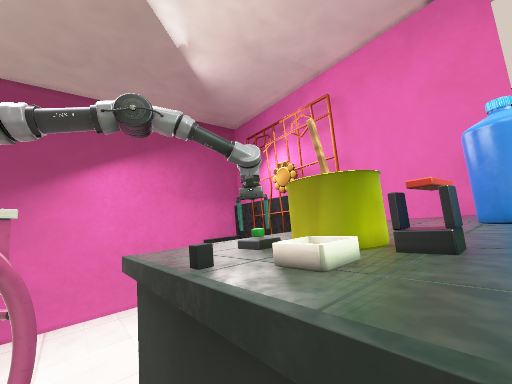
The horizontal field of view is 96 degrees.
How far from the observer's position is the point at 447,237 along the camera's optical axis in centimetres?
41.2

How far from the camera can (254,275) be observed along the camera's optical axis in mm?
385

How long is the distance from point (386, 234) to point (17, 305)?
0.981 meters

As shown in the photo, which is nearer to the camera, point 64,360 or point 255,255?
point 255,255

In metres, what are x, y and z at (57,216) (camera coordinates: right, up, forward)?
(-2.126, -0.262, 2.461)

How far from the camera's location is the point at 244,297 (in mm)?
277

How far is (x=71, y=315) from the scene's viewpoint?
2.411 metres

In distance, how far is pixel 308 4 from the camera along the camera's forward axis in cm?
183.2

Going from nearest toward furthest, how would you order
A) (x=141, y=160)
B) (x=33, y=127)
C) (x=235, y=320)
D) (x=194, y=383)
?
(x=235, y=320) → (x=194, y=383) → (x=33, y=127) → (x=141, y=160)

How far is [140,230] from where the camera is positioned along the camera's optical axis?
2.943 m

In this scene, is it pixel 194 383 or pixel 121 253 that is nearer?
pixel 194 383

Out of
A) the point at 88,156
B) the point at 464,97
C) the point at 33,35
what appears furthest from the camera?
the point at 88,156

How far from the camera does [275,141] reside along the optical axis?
122.23 inches

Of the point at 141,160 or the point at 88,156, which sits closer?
the point at 88,156

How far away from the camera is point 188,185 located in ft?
11.293

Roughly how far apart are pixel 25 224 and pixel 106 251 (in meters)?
0.774

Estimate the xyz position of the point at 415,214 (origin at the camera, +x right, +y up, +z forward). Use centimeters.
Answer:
(135.0, -19.1, 194.5)

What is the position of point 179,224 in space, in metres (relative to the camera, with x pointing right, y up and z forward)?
(-1.088, -0.462, 3.268)

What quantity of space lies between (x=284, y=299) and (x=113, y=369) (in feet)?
6.440

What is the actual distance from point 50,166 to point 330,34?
3180 mm

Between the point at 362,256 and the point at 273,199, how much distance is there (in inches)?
105.81

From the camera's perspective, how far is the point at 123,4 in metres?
1.701

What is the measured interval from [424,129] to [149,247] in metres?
3.224
